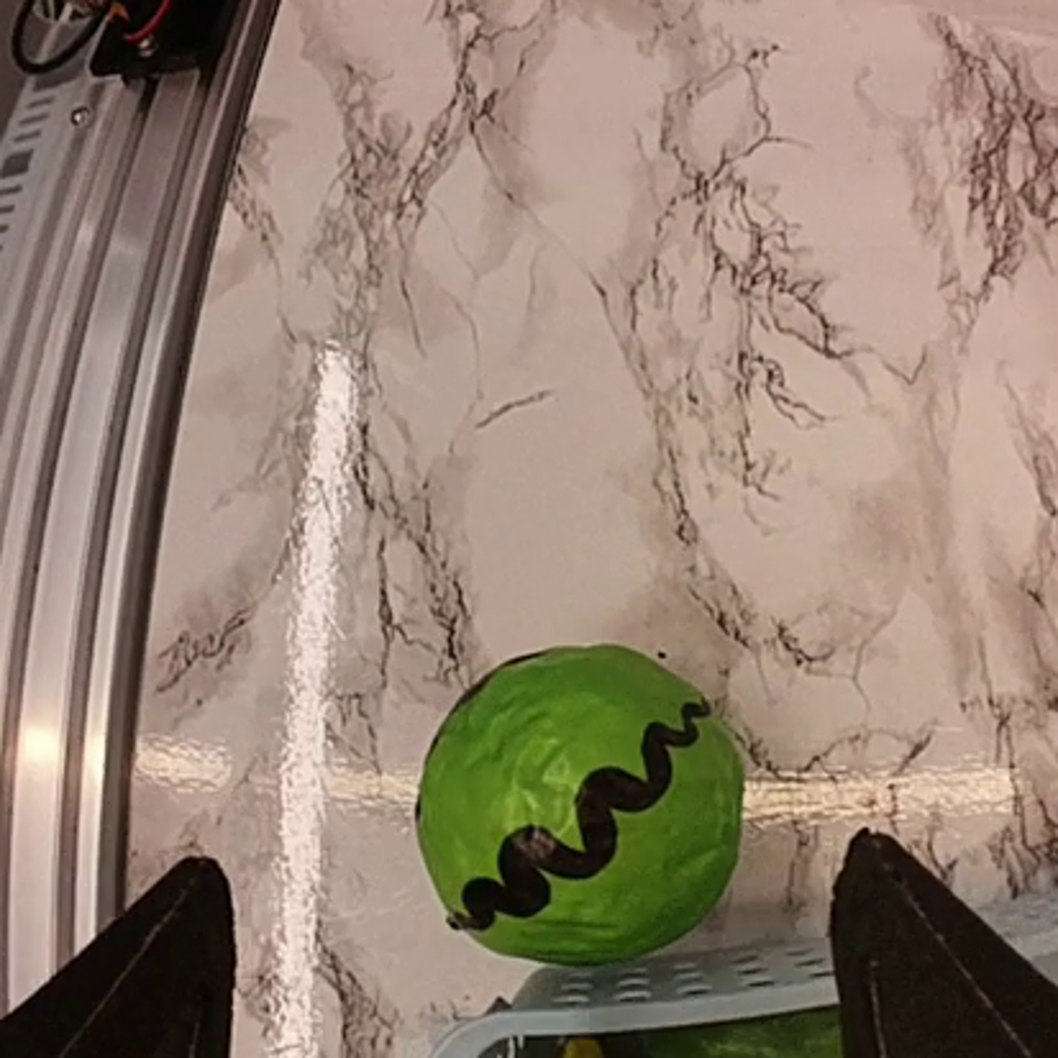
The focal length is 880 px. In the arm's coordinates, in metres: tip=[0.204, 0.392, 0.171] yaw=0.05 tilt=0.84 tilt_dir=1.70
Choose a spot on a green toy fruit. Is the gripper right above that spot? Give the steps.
Green toy fruit: pixel (580, 787)
Spot straight below the gripper: (560, 859)
Gap right in the image ≈ 0.004 m
Gap up in the image ≈ 0.014 m
Image right, in the arm's axes = (cos(yaw), sin(yaw)) = (cos(0.05), sin(0.05)) = (0.999, 0.050)
Image up, in the arm's axes = (-sin(yaw), cos(yaw)) = (-0.050, 0.999)
Move = gap right × image right + gap up × image up = 0.004 × (0.999, 0.050) + 0.014 × (-0.050, 0.999) = (0.003, 0.014) m
Goal = tip + move = (0.204, 0.392) + (0.003, 0.014) = (0.207, 0.406) m
Length of the move = √(0.003² + 0.014²) = 0.014 m
Lined up (within 0.02 m)? 0.014 < 0.02, so yes
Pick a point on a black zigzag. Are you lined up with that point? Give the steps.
Black zigzag: pixel (529, 851)
Spot straight below the gripper: (560, 859)
Gap right in the image ≈ -0.006 m
Gap up in the image ≈ 0.001 m
Image right, in the arm's axes = (cos(yaw), sin(yaw)) = (cos(0.05), sin(0.05)) = (0.999, 0.050)
Image up, in the arm's axes = (-sin(yaw), cos(yaw)) = (-0.050, 0.999)
Move = gap right × image right + gap up × image up = -0.006 × (0.999, 0.050) + 0.001 × (-0.050, 0.999) = (-0.006, 0.001) m
Goal = tip + move = (0.204, 0.392) + (-0.006, 0.001) = (0.198, 0.393) m
Length of the move = √((-0.006)² + 0.001²) = 0.006 m
Lined up (within 0.02 m)? 0.006 < 0.02, so yes
